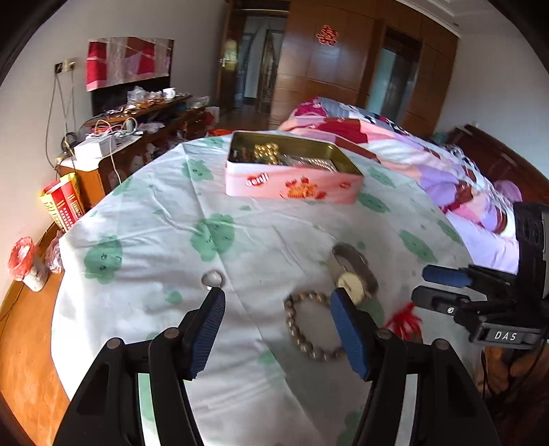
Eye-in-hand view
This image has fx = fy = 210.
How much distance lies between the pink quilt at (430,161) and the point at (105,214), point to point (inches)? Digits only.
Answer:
39.5
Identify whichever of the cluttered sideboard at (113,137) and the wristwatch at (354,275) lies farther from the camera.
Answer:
cluttered sideboard
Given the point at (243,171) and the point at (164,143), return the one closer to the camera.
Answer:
point at (243,171)
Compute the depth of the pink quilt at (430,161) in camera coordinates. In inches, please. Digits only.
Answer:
26.6
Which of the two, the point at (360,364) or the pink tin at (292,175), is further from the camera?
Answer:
pink tin at (292,175)
